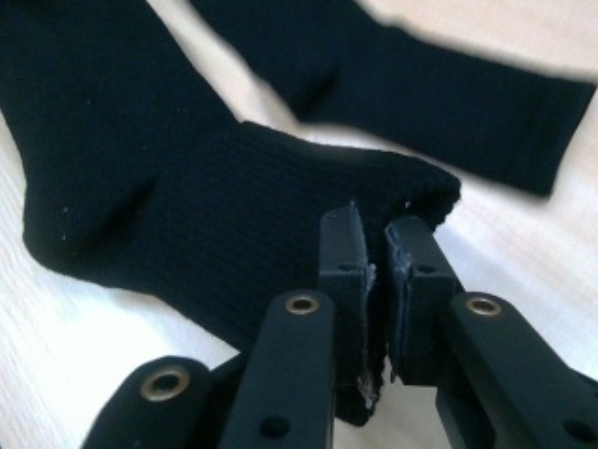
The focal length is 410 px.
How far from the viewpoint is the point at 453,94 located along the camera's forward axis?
183mm

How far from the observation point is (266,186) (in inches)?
5.22

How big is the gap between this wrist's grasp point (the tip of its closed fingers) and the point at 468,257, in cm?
5.8

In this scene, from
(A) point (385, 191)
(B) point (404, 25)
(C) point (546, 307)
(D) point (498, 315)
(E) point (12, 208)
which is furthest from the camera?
(B) point (404, 25)

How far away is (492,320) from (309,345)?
0.03 metres

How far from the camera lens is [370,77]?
0.19 meters

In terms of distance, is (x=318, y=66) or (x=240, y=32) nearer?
(x=318, y=66)

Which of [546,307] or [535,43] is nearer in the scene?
[546,307]

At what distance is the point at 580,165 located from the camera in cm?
15.9

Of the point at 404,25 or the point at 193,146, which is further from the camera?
the point at 404,25

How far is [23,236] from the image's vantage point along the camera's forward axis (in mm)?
167

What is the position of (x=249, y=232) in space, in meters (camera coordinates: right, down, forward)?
(-0.014, 0.002, 0.120)

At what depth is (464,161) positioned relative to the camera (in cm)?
16.6

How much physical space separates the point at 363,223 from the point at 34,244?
12.8 centimetres

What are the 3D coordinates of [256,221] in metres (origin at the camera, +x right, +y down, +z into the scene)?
(-0.012, -0.001, 0.123)

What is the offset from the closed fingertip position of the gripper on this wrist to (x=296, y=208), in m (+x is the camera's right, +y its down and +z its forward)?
(-0.018, -0.011, 0.009)

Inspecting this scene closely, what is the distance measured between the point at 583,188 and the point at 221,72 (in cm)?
17.5

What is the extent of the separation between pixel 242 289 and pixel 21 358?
9.7 centimetres

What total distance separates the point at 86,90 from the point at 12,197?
58 millimetres

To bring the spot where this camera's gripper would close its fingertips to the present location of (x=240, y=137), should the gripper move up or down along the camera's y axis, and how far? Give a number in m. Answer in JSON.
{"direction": "up", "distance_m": 0.040}

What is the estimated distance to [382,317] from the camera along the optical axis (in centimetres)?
8.6

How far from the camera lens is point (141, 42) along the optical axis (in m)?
0.21

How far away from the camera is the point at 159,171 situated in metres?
0.16

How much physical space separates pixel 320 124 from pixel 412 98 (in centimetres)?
4.4

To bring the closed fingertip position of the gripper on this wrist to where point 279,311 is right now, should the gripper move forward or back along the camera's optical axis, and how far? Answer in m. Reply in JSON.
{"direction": "back", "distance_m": 0.043}

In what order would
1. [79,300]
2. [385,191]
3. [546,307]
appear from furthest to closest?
[79,300], [546,307], [385,191]

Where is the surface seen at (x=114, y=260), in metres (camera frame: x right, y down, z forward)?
(-0.061, 0.012, 0.139)
